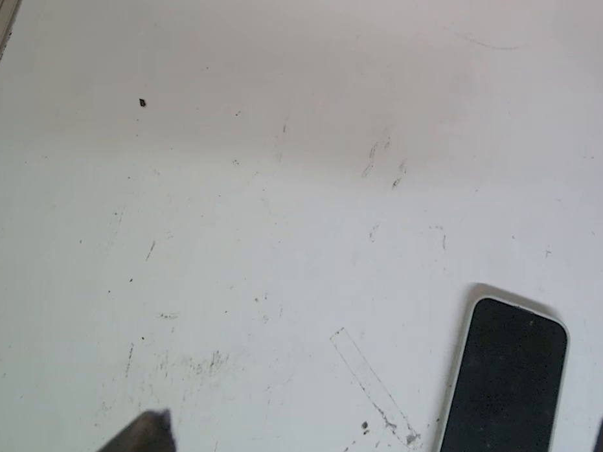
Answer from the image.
**Question:** how far behind the surface at (480, 356), depth-wise, is the surface at (327, 149)? Tell me briefly.
**Answer:** 5.1 centimeters more distance.

**Question:** How far does the surface at (327, 4) lie from the point of view of this shot? Tell me briefly.
**Answer:** Looks like 36.9 centimeters.

**Question:** depth from camera for the surface at (453, 26)
Tell me briefly.
**Answer:** It's 35.3 centimeters away.

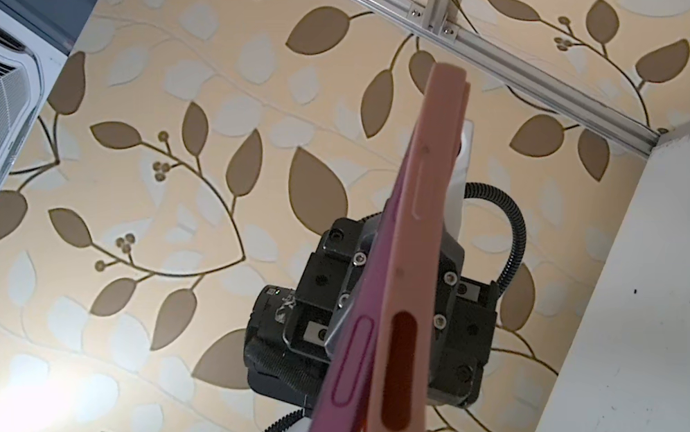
**Question:** How far does the surface at (279, 83) lie from the point of view of this shot? Tell me briefly.
**Answer:** Looks like 82.5 centimeters.

**Question:** depth from camera for the surface at (551, 145)
Tell me briefly.
**Answer:** It's 78.0 centimeters away.

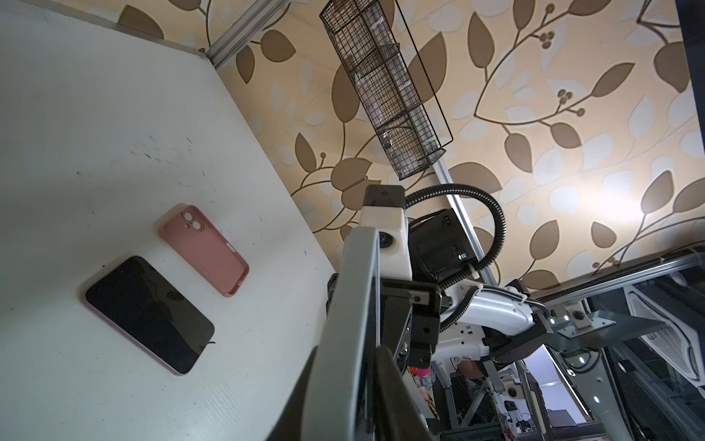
**Question:** How far does the surface at (120, 170) lie from the point of view of this shot? Tell me briefly.
**Answer:** Looks like 34.8 centimeters.

**Question:** depth from camera for the surface at (162, 366)
Tell me briefly.
**Answer:** It's 30.1 centimeters away.

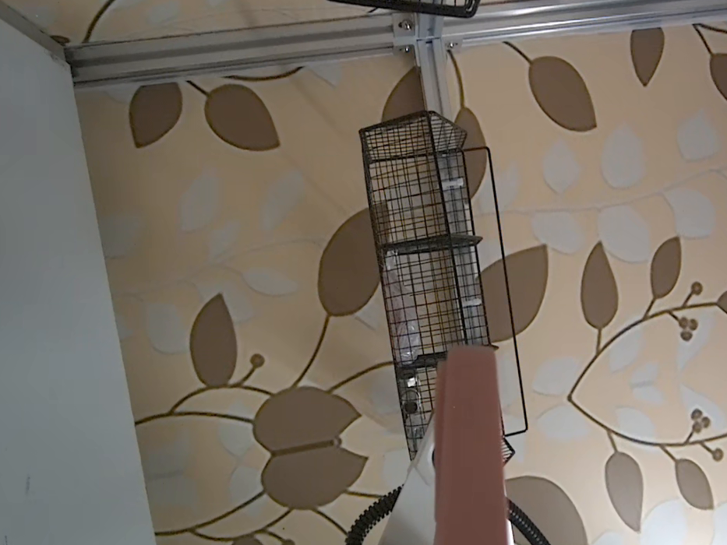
**Question:** How far does the surface at (506, 272) lie from the point of view of this shot? Tell me briefly.
**Answer:** Looks like 67.7 centimeters.

**Question:** depth from camera for the surface at (449, 97)
Tell me briefly.
**Answer:** It's 68.5 centimeters away.

